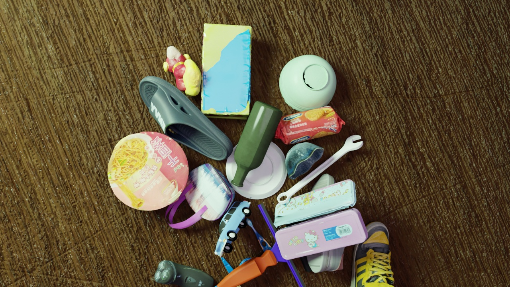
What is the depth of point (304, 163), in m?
0.873
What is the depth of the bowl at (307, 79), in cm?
92.1
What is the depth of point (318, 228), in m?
0.809
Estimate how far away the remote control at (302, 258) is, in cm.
91.9
